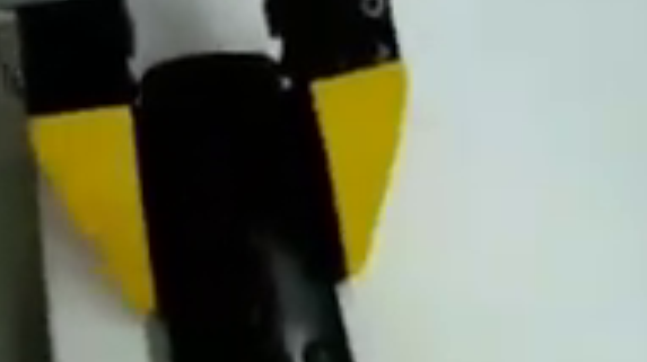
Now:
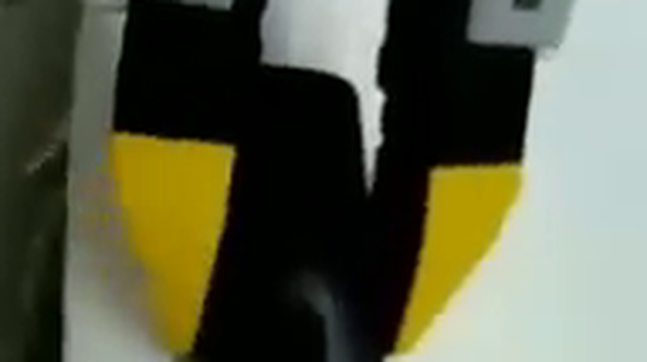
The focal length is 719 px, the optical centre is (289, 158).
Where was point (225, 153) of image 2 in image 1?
[121, 115]
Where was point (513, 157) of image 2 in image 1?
[389, 56]
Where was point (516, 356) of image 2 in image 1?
[498, 269]
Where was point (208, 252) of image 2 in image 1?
[130, 205]
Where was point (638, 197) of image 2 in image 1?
[605, 95]
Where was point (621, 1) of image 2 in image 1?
out of view
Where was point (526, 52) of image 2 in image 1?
out of view
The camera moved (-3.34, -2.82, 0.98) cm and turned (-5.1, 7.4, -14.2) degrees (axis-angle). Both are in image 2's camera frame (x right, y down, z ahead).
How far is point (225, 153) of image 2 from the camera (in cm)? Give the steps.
Same point in image 1: (121, 115)
Lens distortion: small
Corrected for the turn = (121, 115) rotated by (5.1, -7.4, 14.2) degrees = (43, -6)
Disparity in x = 43 - 225 = -182 px
Pixels from centre = 43 - 289 = -246 px
Depth = (focal length × move right - pixels from centre × move ahead) / disparity = (719 × (-3.34) - (-246) × 0.98) / (-182) = (-2401.46 - (-241.08)) / (-182) = -2160.38 / (-182) = 11.9 cm
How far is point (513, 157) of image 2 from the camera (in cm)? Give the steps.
Same point in image 1: (389, 56)
Lens distortion: too large to triangulate
Depth by eye ≈ 12.5 cm
